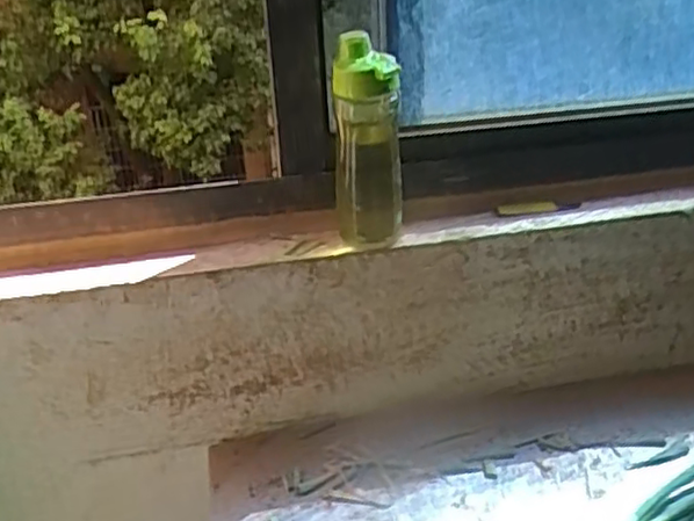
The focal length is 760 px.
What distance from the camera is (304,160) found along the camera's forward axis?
0.897 meters

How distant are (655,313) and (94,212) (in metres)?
0.682

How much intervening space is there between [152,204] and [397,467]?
15.83 inches

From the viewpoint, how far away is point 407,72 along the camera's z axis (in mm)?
851

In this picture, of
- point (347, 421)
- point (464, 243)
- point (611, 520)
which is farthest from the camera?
point (347, 421)

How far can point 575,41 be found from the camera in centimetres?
86.1

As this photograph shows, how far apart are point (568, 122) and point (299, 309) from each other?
0.383 metres

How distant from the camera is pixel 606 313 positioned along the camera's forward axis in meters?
0.926

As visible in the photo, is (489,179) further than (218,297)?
Yes

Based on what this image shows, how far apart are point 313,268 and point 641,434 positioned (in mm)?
421

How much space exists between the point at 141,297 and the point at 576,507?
1.667 feet

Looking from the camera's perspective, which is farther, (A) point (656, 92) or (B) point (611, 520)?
(A) point (656, 92)

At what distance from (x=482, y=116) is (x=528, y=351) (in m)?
0.292

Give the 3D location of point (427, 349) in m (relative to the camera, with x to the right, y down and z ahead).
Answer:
(0.097, 0.108, 0.912)

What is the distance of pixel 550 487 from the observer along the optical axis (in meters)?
0.814

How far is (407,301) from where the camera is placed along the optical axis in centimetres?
87.3

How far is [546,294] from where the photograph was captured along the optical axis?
2.935ft

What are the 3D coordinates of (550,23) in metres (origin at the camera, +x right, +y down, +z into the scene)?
(0.230, -0.267, 0.849)

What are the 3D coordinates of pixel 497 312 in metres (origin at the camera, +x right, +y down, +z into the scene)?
(0.178, 0.062, 0.896)

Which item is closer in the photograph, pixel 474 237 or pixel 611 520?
pixel 611 520

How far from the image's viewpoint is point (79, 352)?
0.831 metres

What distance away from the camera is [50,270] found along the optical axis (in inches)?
32.35

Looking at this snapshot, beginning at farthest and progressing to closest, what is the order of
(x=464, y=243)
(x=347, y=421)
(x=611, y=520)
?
(x=347, y=421), (x=464, y=243), (x=611, y=520)
